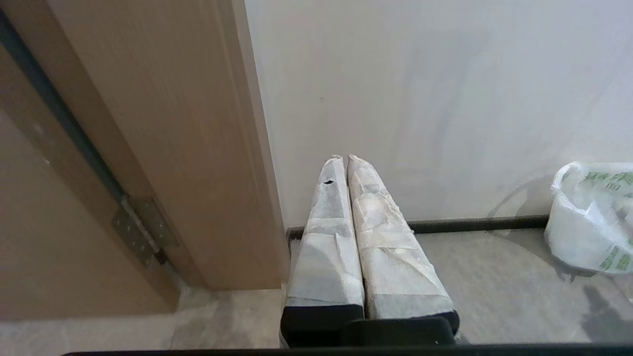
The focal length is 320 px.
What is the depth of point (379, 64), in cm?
56.8
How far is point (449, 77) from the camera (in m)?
0.590
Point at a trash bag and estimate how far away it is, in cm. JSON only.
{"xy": [588, 223], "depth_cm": 66.5}
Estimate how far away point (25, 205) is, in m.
0.487
